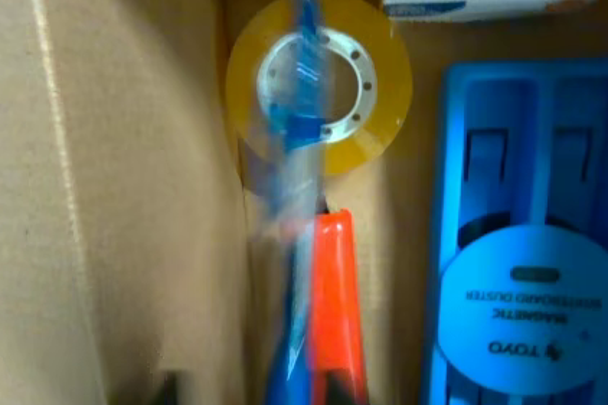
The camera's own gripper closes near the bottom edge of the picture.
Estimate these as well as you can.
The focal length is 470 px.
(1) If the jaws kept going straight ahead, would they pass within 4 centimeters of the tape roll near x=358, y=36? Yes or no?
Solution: no
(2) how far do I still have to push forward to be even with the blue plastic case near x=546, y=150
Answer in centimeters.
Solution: 5.6
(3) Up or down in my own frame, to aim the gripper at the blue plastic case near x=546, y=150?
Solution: up
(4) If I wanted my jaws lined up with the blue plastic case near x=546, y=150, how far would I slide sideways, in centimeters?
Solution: right 8.2
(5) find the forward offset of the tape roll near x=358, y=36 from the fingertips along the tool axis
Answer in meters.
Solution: 0.076
